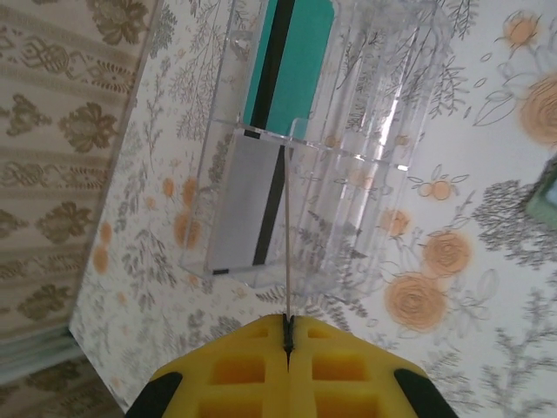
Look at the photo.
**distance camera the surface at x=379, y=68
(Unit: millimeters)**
248 mm

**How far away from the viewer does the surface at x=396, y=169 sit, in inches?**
9.6 in

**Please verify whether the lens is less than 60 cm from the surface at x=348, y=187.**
yes

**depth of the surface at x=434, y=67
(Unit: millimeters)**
228 mm

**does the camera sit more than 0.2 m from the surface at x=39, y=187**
yes

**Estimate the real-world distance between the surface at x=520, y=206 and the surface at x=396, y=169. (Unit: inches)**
3.1 in

